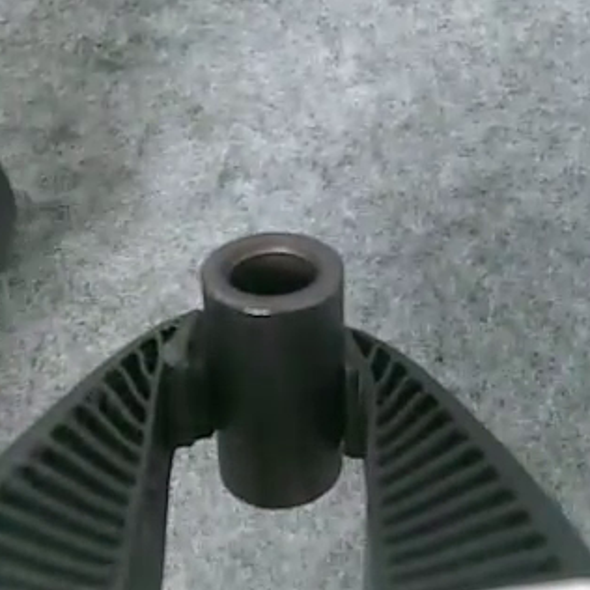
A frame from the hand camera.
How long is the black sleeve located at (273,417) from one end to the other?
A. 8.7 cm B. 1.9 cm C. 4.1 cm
C

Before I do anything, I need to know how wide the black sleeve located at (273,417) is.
1.9 cm

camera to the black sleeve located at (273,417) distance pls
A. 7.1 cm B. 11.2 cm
B

